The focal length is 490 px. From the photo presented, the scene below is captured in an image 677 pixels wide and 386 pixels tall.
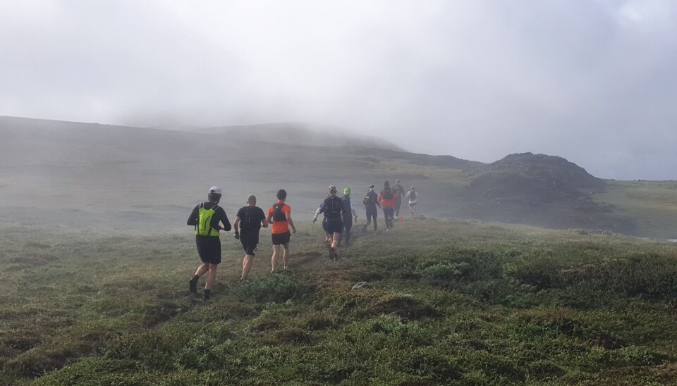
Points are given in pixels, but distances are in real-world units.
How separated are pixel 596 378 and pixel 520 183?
58521 millimetres

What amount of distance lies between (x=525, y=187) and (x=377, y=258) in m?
50.7

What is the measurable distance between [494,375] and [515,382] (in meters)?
0.26

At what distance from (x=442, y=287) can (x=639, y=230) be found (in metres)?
34.8

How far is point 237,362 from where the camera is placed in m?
6.46

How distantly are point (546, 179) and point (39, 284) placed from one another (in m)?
61.8

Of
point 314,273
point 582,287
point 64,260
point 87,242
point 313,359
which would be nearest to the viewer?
point 313,359

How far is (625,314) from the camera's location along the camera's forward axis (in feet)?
25.5

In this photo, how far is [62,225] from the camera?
3225 cm

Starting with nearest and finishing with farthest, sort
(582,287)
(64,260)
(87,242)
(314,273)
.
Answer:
(582,287)
(314,273)
(64,260)
(87,242)

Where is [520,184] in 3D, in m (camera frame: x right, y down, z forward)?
(22.15, -0.99, 60.12)

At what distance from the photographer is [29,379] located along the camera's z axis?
20.4 ft

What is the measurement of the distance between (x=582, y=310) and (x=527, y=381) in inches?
133

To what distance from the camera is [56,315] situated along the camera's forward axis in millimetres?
9344

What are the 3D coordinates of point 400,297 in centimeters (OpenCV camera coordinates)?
(110, 187, 881)

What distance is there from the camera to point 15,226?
27594 millimetres

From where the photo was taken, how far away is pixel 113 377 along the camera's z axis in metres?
5.87

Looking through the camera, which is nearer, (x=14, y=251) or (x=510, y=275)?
(x=510, y=275)

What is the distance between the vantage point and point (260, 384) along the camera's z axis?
571 centimetres

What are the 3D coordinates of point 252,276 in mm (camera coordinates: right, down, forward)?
(-2204, 2150, 12680)

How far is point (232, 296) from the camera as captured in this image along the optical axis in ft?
34.7

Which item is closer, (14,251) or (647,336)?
(647,336)
